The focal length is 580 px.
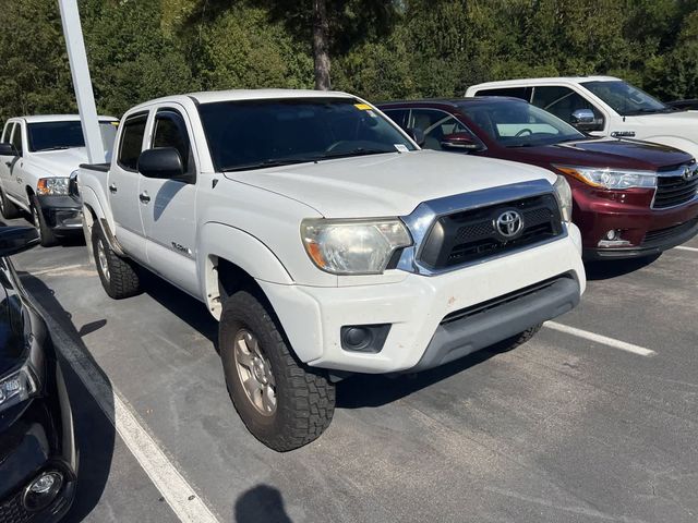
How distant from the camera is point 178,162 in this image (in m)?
3.52

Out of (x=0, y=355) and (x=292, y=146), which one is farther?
(x=292, y=146)

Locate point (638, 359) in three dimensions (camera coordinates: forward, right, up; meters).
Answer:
(3.88, 1.92, -0.65)

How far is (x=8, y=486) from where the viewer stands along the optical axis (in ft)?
7.09

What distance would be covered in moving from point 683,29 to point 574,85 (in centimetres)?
3537

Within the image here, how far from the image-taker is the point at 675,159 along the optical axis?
5117 millimetres

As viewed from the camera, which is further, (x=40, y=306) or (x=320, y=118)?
(x=40, y=306)

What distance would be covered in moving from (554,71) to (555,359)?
38668 millimetres

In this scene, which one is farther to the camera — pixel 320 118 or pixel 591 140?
pixel 591 140

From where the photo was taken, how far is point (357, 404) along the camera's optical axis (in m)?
3.52

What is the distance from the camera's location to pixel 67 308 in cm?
566

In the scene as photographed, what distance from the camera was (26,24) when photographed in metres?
21.0

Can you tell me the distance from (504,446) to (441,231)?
3.97 ft

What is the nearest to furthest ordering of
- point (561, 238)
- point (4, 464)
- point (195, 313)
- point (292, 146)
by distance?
point (4, 464), point (561, 238), point (292, 146), point (195, 313)

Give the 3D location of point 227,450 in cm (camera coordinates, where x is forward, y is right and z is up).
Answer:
(313, -65, -102)

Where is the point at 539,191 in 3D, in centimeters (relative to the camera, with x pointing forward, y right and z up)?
(312, 102, 38)

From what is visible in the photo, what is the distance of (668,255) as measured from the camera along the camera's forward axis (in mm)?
6195

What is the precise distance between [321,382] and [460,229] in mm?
1006

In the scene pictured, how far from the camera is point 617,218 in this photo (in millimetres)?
4844

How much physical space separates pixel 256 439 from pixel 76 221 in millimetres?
5749

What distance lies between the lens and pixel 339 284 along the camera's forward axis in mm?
2592

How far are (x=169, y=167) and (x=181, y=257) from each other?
65 centimetres

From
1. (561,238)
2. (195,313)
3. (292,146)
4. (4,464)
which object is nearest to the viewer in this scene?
(4,464)
